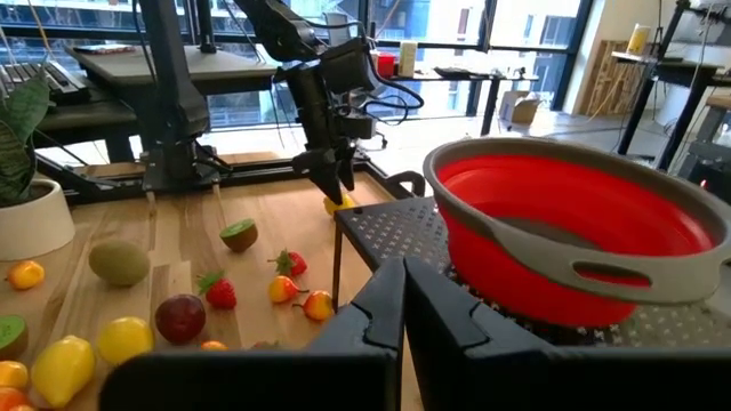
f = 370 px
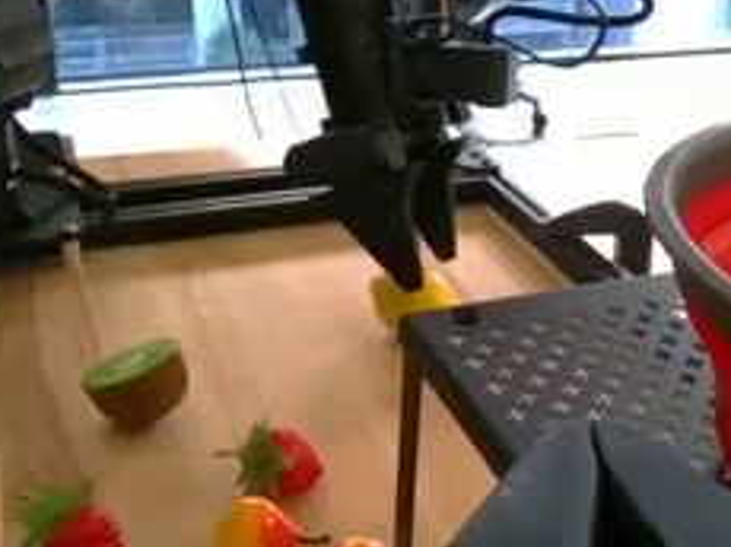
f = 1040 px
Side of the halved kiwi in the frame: left.
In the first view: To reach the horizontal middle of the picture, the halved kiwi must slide right.
